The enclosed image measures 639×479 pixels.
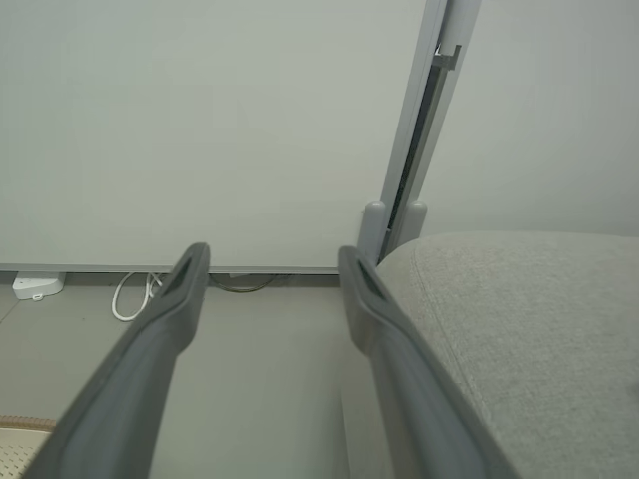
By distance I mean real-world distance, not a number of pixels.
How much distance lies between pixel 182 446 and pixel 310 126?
0.53 meters

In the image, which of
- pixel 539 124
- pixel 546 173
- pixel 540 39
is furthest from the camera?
pixel 546 173

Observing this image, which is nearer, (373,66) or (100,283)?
(373,66)

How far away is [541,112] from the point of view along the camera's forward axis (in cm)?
56.3

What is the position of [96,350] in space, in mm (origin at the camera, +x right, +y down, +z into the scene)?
(-416, 209, 554)

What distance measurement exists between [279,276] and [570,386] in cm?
63.3

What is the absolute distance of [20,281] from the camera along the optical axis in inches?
24.22

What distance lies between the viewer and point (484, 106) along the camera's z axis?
54.7 cm

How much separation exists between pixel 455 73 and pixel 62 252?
78.5 cm

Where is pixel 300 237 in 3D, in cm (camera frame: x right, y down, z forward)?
(-4.0, -0.5, 65.4)

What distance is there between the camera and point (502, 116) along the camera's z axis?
56.1 cm

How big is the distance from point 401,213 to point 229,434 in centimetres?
48.9

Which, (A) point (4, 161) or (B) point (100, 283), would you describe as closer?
(A) point (4, 161)

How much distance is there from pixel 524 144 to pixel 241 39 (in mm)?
500

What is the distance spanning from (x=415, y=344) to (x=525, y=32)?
591 millimetres

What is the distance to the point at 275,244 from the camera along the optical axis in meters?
0.66

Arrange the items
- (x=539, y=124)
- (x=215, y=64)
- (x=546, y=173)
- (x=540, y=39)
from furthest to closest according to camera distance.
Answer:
(x=546, y=173) > (x=539, y=124) > (x=540, y=39) > (x=215, y=64)

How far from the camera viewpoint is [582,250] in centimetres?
34.3

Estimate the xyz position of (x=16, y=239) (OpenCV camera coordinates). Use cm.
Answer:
(-60.1, 0.0, 56.1)

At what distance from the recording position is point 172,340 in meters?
0.07

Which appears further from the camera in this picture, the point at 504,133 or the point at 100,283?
the point at 100,283

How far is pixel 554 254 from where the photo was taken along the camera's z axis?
13.02 inches

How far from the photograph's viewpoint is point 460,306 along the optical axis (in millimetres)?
277
